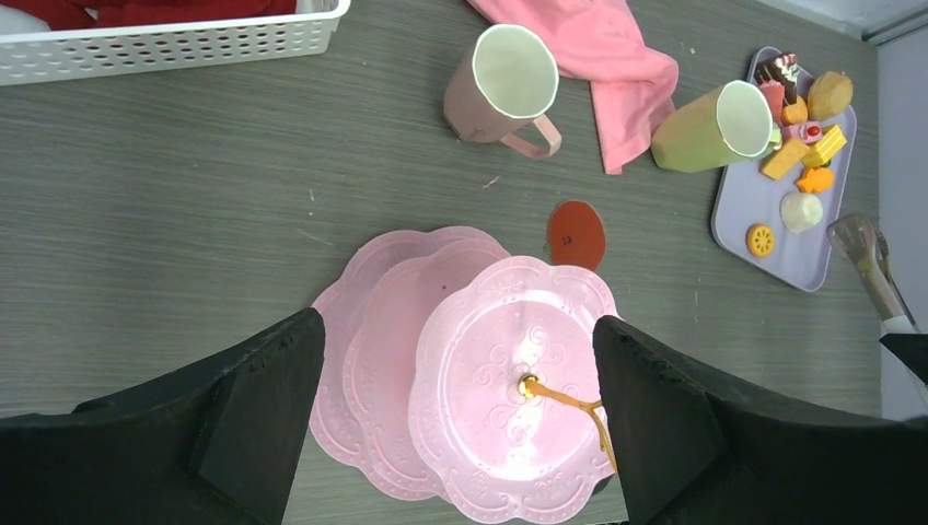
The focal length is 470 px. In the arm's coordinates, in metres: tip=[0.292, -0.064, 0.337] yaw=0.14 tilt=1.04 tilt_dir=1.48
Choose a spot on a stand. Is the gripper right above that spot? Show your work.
Stand: at (503, 383)
Where the gripper would land: (356, 323)
Error right in the image ~ 0.073 m
Error up in the image ~ -0.036 m
Image right, in the arm's axes = (cos(yaw), sin(yaw)) = (cos(0.14), sin(0.14)) = (0.990, 0.140)
Image up, in the arm's axes = (-sin(yaw), cos(yaw)) = (-0.140, 0.990)
Move = error right * image right + error up * image up = 0.073 * (0.990, 0.140) + (-0.036) * (-0.140, 0.990) = (0.077, -0.025) m
Target = tip + move = (0.292, -0.064) + (0.077, -0.025) = (0.369, -0.089) m
Length of the move = sqrt(0.077**2 + (-0.025)**2) = 0.081 m
Lined up (within 0.02 m)? 0.081 >= 0.02, so no
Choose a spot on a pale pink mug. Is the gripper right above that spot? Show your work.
Pale pink mug: at (506, 82)
Where the gripper would land: (356, 323)
Error right in the image ~ 0.137 m
Error up in the image ~ 0.228 m
Image right, in the arm's axes = (cos(yaw), sin(yaw)) = (cos(0.14), sin(0.14)) = (0.990, 0.140)
Image up, in the arm's axes = (-sin(yaw), cos(yaw)) = (-0.140, 0.990)
Move = error right * image right + error up * image up = 0.137 * (0.990, 0.140) + 0.228 * (-0.140, 0.990) = (0.104, 0.245) m
Target = tip + move = (0.292, -0.064) + (0.104, 0.245) = (0.396, 0.181) m
Length of the move = sqrt(0.104**2 + 0.245**2) = 0.266 m
Lined up (within 0.02 m)? 0.266 >= 0.02, so no
